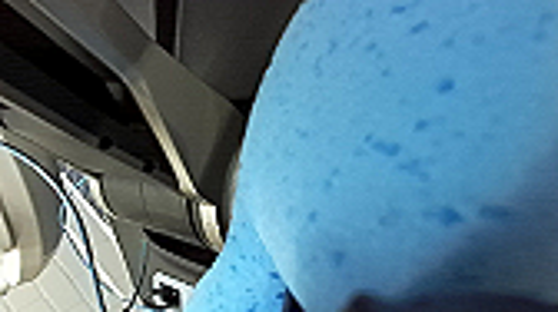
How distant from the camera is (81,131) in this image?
163 millimetres

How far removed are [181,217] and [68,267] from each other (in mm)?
1011

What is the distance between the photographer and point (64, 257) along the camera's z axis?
3.253 ft

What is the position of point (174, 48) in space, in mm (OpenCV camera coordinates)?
(-127, -145, 380)

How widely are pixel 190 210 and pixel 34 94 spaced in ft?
0.420

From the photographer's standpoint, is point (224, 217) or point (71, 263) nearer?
point (224, 217)

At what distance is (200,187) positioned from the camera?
0.209 metres

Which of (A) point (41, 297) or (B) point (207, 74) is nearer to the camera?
(B) point (207, 74)

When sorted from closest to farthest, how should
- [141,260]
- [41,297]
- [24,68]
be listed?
[24,68] < [141,260] < [41,297]

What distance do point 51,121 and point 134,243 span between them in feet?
1.121

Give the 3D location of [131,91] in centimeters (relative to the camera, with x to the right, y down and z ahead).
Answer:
(-8.7, -4.2, 18.0)

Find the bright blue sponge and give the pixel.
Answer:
(400, 151)

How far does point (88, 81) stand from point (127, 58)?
0.117ft

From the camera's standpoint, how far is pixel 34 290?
3.169 feet

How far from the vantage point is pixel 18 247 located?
0.447 m

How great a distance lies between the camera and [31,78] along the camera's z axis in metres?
0.142

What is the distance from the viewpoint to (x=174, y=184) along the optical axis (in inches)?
8.15

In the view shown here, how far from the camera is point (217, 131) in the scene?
8.55 inches
